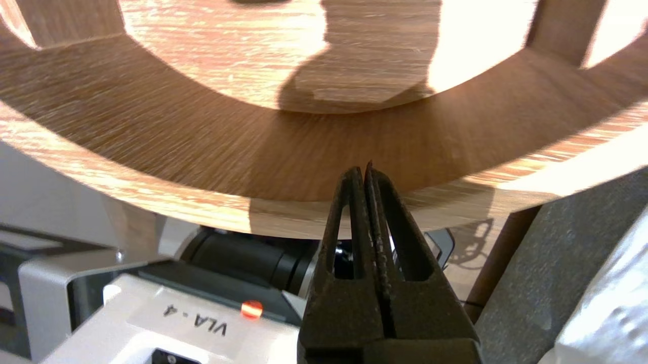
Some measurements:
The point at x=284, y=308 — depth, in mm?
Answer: Looks like 329 mm.
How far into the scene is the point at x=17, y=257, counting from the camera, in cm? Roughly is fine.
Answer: The camera is 32 cm from the point at x=17, y=257.
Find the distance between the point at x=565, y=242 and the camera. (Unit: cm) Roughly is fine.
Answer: About 52 cm from the camera.
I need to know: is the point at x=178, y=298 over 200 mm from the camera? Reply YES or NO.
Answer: YES
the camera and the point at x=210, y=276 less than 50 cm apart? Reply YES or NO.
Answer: YES
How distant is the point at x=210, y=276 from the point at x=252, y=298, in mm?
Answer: ~55 mm
